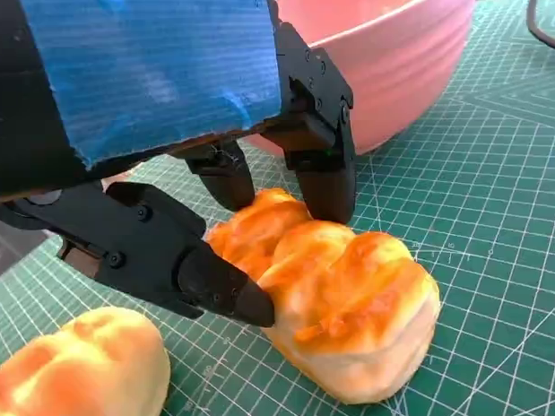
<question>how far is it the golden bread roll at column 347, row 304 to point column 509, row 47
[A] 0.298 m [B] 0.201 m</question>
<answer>A</answer>
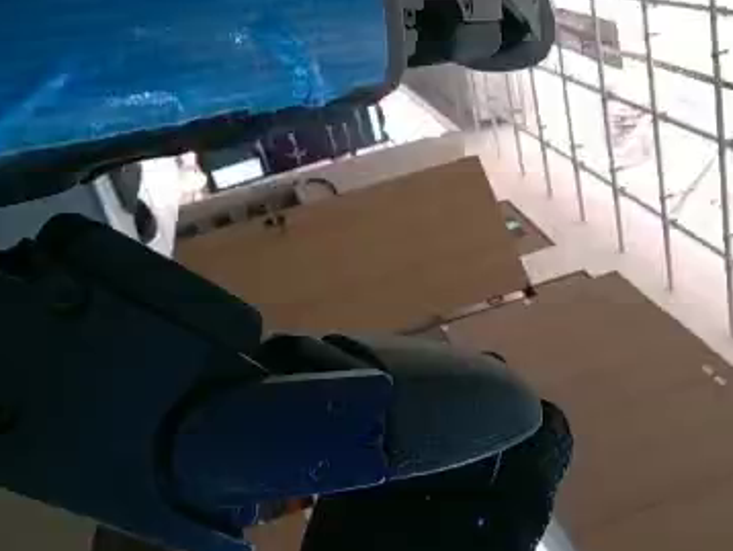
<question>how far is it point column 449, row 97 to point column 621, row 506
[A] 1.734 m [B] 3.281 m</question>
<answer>B</answer>
